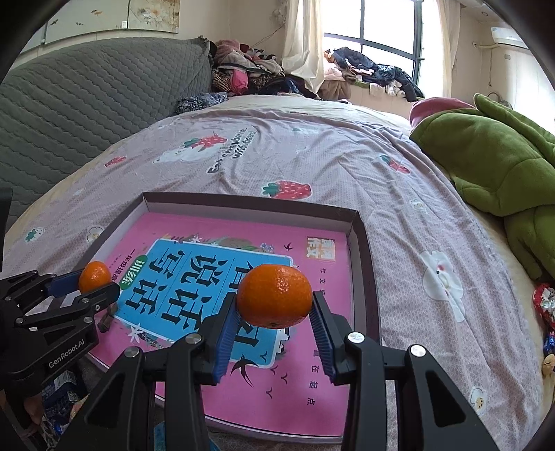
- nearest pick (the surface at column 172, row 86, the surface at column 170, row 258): the surface at column 170, row 258
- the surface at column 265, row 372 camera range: 13.3 centimeters
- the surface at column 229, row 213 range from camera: 25.8 centimeters
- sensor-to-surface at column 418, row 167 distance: 39.5 centimeters
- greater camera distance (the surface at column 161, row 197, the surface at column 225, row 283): the surface at column 161, row 197
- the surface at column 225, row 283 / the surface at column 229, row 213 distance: 10.0 centimeters
